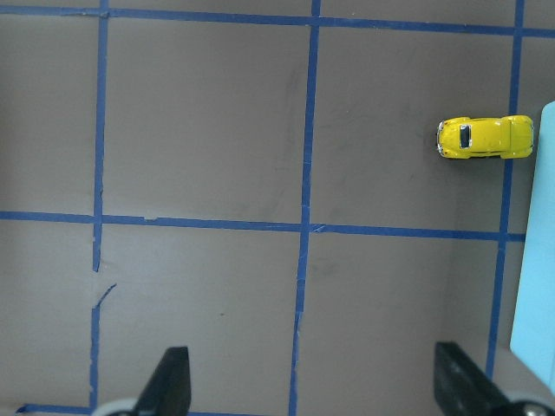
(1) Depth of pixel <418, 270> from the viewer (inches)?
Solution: approximately 19.2 inches
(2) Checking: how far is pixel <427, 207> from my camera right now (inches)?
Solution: approximately 19.0 inches
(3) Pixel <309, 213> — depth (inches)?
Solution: approximately 18.9 inches
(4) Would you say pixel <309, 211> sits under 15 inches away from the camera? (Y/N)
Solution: N
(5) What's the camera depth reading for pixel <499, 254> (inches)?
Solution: approximately 19.1 inches
